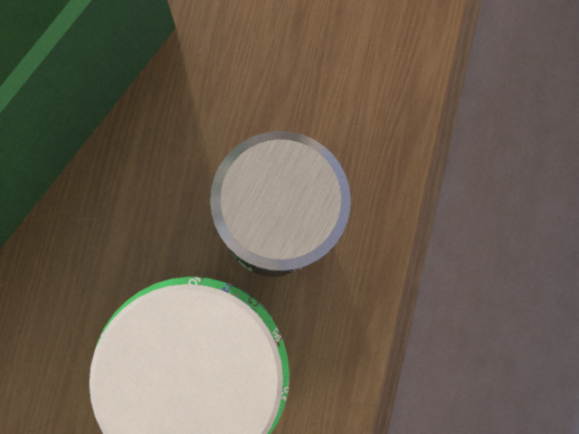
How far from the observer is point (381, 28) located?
0.45m

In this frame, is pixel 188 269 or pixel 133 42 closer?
pixel 133 42

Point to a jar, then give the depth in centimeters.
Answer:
[189,363], 30.0 centimeters

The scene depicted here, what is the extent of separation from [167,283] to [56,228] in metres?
0.14

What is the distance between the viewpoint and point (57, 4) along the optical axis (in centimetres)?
44.4

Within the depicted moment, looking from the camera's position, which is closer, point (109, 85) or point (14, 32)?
point (109, 85)

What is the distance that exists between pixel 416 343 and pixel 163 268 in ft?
3.00

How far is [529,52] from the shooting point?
102.8 centimetres

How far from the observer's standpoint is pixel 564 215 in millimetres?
769

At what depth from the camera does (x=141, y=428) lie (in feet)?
0.97

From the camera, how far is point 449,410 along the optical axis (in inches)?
39.68

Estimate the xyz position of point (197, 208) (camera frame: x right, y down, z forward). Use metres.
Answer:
(-0.049, -0.005, 0.440)

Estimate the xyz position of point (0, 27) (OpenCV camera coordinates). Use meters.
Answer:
(-0.155, -0.101, 0.442)

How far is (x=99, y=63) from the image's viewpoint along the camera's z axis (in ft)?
1.25

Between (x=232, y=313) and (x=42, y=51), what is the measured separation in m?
0.13

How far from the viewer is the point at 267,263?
307mm

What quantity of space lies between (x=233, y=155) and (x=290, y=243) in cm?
4.0

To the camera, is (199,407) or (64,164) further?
(64,164)
